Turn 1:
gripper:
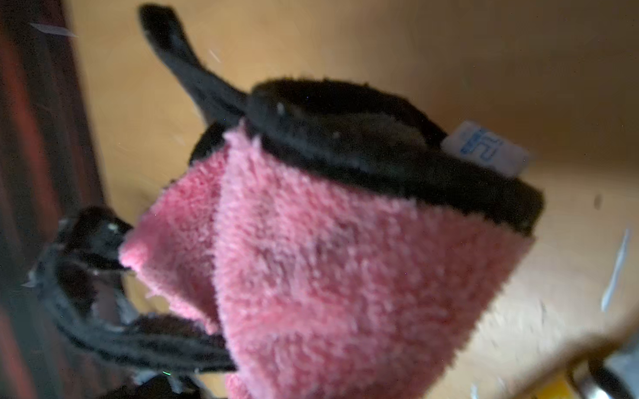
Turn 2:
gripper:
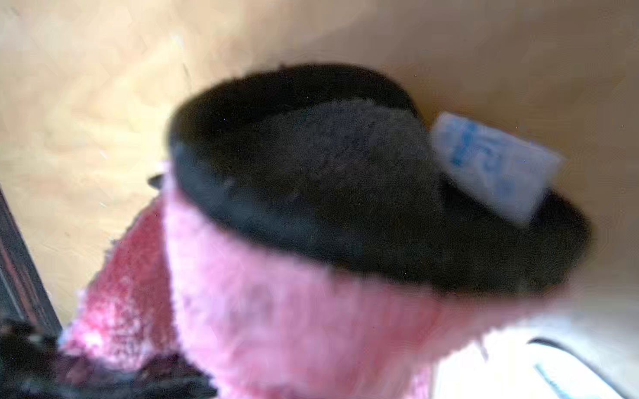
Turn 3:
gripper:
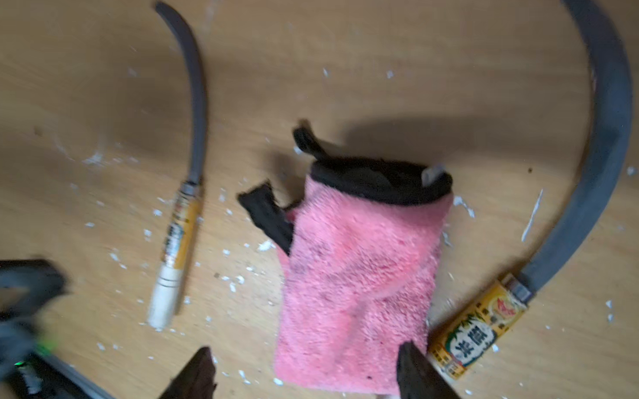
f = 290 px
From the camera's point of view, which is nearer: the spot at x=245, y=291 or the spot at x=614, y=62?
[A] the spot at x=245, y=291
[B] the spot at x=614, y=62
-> B
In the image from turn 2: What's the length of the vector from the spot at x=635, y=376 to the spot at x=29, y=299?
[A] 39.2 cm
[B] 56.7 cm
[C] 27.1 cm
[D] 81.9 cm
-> D
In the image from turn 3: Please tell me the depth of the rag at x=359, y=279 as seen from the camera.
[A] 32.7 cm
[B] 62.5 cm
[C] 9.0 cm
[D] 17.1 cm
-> D
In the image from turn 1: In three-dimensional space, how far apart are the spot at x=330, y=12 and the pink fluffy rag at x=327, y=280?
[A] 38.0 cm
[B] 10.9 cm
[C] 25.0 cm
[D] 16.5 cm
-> D
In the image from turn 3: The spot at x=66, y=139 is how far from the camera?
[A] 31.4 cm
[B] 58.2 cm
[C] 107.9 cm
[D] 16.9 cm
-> A
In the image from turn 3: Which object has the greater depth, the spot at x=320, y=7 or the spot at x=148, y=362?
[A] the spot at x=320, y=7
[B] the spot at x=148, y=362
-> B
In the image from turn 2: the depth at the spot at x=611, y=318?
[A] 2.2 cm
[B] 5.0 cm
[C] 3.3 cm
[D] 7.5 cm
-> D
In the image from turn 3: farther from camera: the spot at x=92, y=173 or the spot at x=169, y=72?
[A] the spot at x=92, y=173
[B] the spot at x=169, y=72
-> A
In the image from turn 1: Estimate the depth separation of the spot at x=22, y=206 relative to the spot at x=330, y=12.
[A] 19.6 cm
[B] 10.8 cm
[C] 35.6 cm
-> C
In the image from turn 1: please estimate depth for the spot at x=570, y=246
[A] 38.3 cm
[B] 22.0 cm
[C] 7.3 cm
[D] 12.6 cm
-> D
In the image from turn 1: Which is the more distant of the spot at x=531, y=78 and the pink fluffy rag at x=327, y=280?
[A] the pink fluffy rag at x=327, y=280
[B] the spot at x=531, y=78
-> B
